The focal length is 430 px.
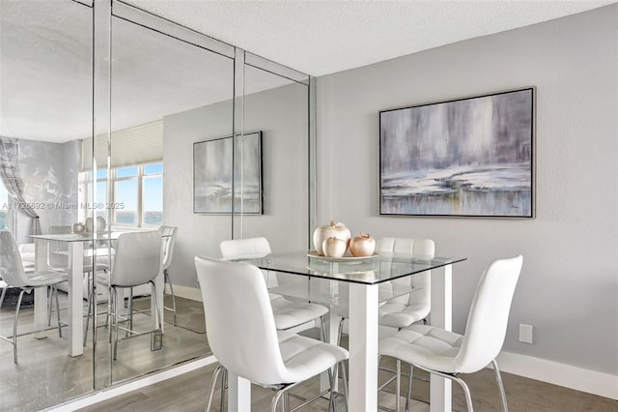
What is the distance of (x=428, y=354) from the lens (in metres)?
1.75

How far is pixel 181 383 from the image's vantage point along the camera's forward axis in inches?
109

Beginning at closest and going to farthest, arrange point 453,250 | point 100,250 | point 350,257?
1. point 350,257
2. point 100,250
3. point 453,250

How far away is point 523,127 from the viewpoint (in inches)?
113

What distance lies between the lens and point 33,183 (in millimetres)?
2238

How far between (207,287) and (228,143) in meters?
1.81

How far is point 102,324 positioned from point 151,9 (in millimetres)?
1961

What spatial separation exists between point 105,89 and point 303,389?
217cm

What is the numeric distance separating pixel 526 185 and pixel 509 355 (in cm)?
118

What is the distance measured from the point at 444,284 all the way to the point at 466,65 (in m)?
1.80

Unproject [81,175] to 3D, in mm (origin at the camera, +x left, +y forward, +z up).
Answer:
(1302, 2449, 174)

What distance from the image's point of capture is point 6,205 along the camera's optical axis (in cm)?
215

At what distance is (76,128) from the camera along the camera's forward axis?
2441mm

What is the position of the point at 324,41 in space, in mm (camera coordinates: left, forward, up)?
(-119, 3209, 1235)

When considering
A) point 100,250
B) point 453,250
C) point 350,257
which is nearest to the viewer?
point 350,257

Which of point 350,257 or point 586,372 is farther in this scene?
point 586,372

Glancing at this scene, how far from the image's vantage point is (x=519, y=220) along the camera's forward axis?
9.59 ft

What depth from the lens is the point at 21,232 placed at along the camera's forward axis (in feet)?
7.23

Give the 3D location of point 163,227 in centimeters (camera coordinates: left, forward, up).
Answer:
(97, 285, -14)

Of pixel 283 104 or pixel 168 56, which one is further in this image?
pixel 283 104

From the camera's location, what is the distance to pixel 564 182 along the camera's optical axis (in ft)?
9.06

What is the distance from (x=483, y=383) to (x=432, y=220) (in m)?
1.20
